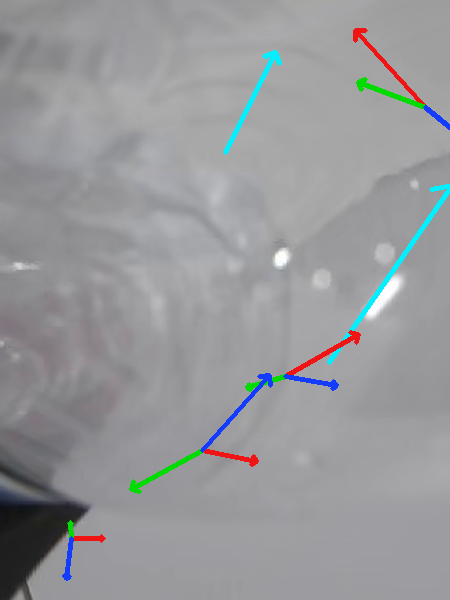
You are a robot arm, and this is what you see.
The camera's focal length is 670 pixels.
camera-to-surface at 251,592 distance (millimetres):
335
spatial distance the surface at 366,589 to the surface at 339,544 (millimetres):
25
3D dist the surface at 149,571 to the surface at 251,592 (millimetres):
53
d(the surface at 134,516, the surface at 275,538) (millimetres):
75
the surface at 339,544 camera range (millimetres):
344
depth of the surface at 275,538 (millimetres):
345
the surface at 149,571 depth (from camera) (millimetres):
339
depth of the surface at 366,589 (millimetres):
335
